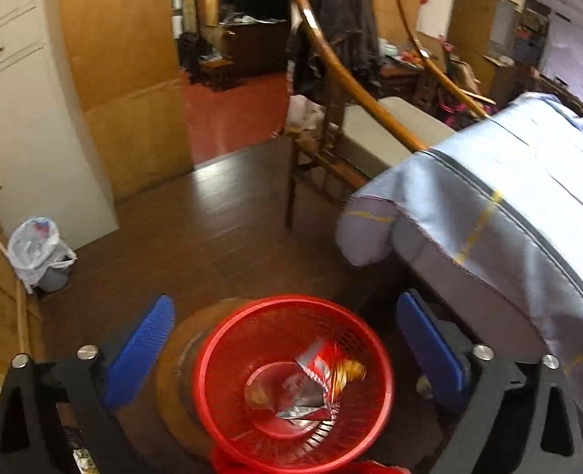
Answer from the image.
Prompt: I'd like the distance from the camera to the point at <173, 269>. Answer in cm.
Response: 98.5 cm

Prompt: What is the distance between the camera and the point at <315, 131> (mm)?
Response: 839 mm

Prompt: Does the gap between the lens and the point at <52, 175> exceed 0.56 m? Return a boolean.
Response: true

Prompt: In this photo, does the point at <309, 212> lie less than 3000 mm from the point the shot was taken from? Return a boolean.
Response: true

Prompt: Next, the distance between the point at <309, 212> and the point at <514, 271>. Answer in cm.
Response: 109.1 cm

